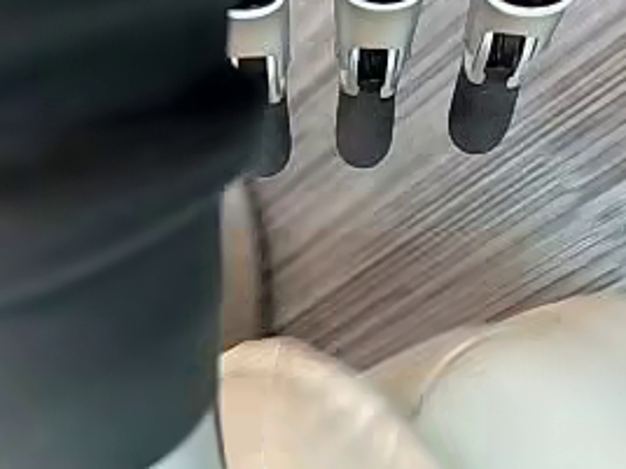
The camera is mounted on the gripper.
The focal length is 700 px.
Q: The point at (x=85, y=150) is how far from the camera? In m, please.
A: Depth: 0.059 m.
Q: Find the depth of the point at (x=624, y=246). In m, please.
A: Somewhere near 0.557 m.
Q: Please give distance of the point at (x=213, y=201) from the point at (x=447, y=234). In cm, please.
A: Best guess: 57.7 cm.
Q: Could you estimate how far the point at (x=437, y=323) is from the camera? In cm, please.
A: 64.5 cm, roughly.
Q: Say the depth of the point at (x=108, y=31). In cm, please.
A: Estimated at 5.5 cm.
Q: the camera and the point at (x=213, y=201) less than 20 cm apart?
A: Yes.
